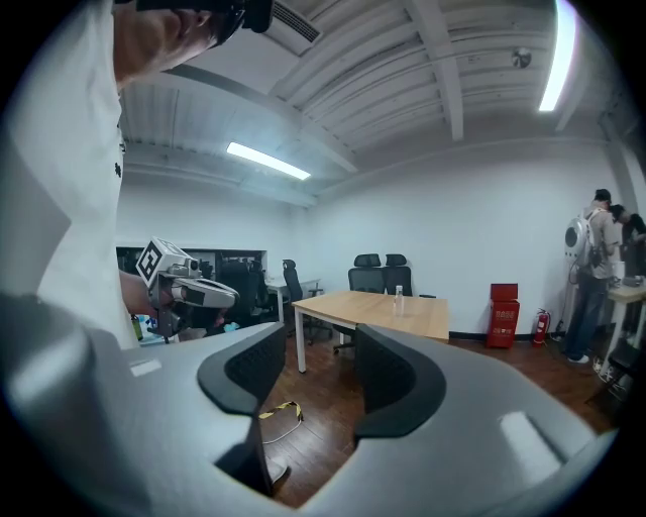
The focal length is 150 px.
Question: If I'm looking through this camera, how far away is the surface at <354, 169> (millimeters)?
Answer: 1892 mm

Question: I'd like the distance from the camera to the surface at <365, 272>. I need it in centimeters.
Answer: 166.6 cm

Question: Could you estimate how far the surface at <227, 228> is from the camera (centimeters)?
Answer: 220.8 cm

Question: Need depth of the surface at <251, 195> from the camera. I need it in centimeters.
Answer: 248.2 cm

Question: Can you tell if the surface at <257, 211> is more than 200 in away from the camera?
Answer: Nope

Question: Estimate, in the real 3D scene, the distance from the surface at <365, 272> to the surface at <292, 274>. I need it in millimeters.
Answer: 897 mm

